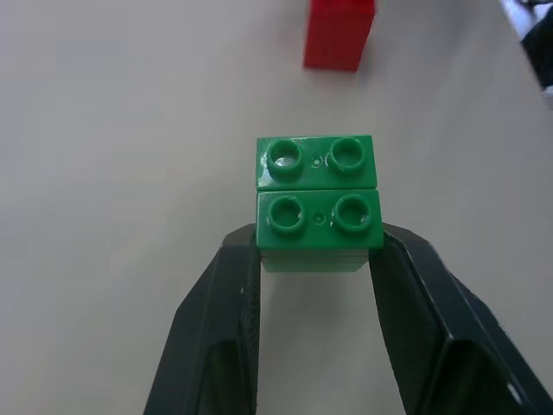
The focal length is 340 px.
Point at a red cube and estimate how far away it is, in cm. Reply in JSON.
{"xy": [339, 28], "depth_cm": 16.6}
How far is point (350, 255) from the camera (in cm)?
9.2
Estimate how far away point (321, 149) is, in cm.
9.5
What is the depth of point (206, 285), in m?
0.07
